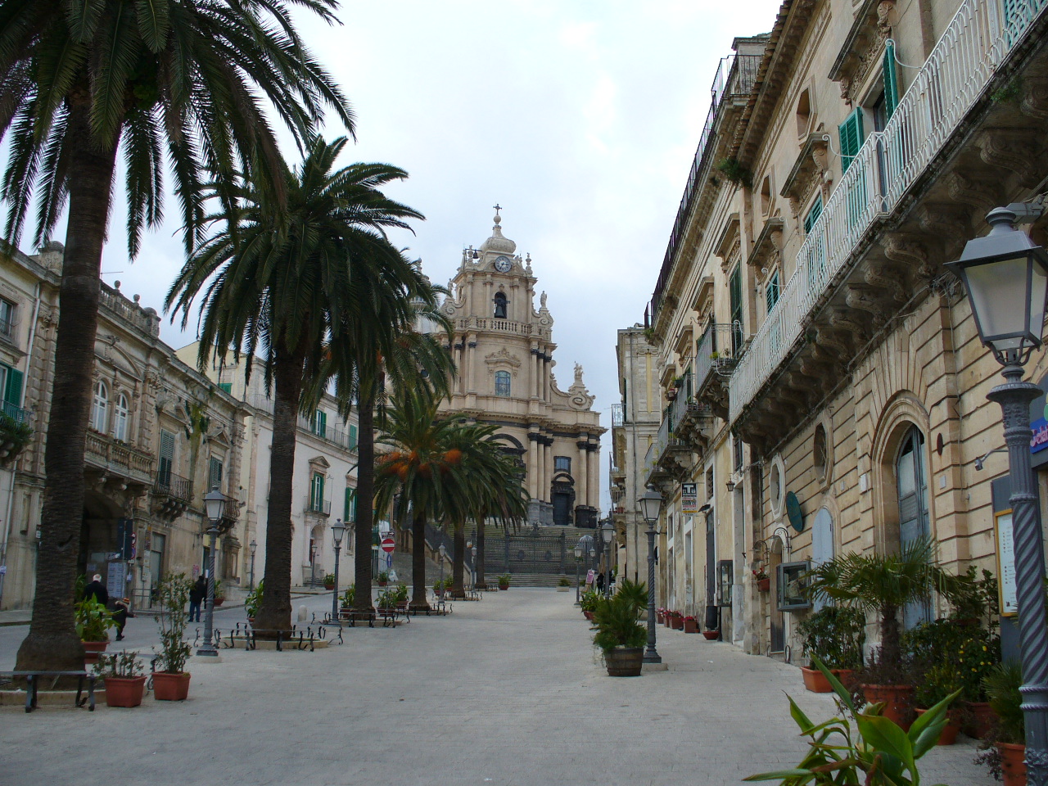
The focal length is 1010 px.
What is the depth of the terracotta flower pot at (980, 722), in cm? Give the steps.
Edges: (980, 701), (980, 739)
Real size: about 30.1 cm
Size in the image = 739 - 701 = 38 px
Depth = focal length * real size / size in the image = 1010 * 30.1 / 38 = 800.0 cm
